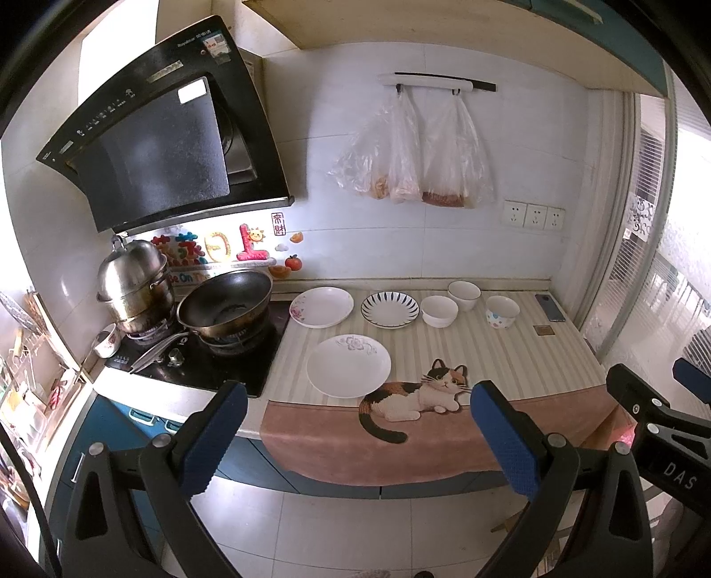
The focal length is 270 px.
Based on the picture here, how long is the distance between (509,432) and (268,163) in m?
0.74

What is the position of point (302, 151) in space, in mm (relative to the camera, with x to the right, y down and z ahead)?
(-166, -441, 706)

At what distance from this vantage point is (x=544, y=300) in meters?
0.88

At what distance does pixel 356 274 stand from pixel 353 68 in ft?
2.23

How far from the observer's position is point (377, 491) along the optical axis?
2.769ft

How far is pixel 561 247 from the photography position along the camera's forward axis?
0.82 meters

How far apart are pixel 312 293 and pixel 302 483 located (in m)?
0.71

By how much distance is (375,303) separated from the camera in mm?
913

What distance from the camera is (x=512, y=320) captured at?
74.4 cm

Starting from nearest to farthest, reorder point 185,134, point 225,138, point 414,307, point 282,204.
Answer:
point 185,134 → point 225,138 → point 282,204 → point 414,307

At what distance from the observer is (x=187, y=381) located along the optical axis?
2.128ft

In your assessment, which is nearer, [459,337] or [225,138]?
[225,138]

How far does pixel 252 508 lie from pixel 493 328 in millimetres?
1305

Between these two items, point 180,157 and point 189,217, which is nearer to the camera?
point 180,157

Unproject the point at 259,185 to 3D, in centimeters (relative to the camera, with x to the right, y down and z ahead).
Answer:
(-28.0, -32.6, 68.0)

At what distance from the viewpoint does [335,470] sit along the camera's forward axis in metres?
0.59

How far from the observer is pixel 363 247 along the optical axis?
0.89 m
